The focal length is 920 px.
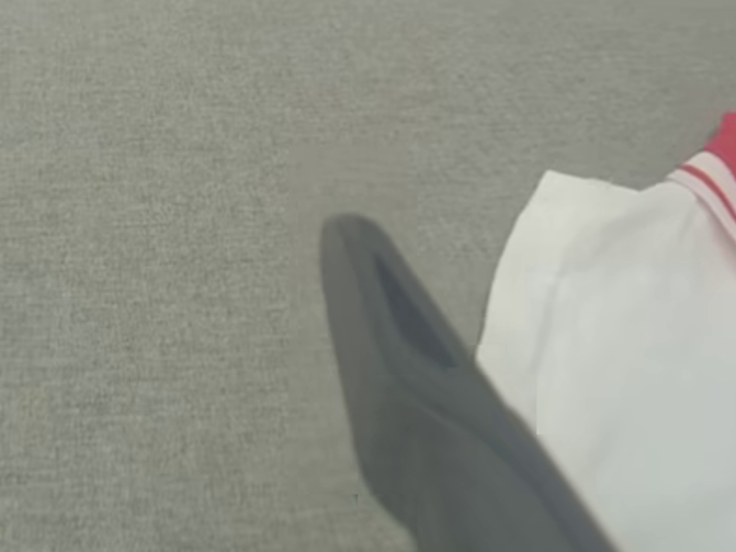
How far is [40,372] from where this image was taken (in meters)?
0.23

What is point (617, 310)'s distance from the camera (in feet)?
0.88

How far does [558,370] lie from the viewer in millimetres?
251

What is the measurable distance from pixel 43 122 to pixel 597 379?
7.39 inches

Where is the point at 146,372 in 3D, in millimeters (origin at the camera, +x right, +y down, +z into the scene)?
(-56, 25, 231)

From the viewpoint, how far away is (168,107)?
310 millimetres

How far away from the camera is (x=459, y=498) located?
0.07 m

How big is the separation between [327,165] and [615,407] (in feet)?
0.37

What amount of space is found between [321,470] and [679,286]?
0.388ft

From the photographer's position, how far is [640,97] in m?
0.36

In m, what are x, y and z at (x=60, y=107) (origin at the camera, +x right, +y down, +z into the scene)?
(-0.106, -0.058, 0.302)

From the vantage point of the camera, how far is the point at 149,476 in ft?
0.70

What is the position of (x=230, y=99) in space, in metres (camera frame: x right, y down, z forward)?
(-0.048, -0.063, 0.318)

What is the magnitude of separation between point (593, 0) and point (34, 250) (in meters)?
0.28

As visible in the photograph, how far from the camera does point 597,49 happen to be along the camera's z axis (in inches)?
14.94

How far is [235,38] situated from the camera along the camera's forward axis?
354 mm

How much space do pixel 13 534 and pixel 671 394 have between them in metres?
0.17
